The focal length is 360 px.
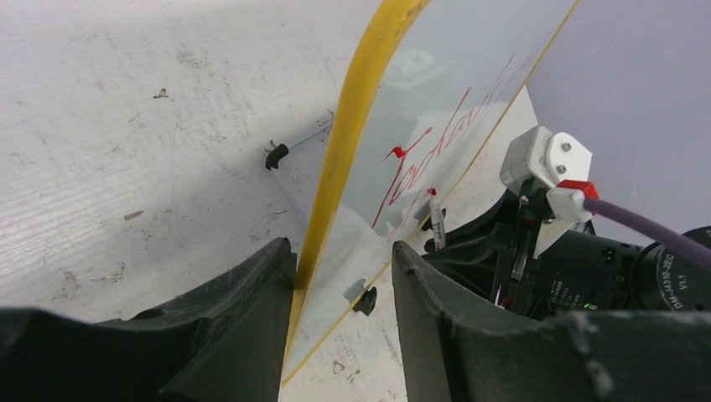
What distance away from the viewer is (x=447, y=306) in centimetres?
7.8

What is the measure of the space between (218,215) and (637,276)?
287 mm

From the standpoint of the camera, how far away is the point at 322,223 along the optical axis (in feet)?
0.36

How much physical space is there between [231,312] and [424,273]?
0.172 feet

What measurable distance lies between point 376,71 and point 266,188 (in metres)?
0.25

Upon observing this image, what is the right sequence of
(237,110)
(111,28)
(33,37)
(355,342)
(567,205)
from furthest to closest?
(355,342) → (237,110) → (111,28) → (33,37) → (567,205)

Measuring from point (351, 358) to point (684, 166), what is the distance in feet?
2.36

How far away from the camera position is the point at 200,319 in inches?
2.61

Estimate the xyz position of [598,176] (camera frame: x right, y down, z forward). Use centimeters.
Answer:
(51.6, -6.2, 75.7)

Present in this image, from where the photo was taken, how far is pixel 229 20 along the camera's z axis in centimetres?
31.2

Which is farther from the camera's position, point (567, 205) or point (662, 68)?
point (662, 68)

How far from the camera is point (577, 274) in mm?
252

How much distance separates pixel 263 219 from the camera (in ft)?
1.01

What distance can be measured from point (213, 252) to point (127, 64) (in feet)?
0.49

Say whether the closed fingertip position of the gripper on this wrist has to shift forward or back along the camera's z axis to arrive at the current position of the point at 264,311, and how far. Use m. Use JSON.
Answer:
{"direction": "back", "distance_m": 0.049}

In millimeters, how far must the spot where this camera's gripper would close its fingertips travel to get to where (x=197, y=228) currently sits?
164

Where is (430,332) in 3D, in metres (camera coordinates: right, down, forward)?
(0.015, 0.025, 0.072)

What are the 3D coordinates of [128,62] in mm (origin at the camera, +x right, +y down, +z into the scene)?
(-160, -102, 256)

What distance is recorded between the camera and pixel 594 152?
2.437 ft

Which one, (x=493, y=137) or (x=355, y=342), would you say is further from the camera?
(x=493, y=137)

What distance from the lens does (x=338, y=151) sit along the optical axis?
0.09 m

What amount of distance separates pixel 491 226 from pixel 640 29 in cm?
59.6

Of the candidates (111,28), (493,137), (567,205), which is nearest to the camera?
(567,205)

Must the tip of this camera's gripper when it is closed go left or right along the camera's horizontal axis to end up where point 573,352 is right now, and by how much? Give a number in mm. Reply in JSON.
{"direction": "right", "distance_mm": 24}

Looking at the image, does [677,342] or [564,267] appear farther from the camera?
[564,267]

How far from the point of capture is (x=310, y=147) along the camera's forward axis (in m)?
0.35

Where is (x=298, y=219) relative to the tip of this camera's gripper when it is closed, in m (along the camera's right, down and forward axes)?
(-0.045, -0.004, 0.179)
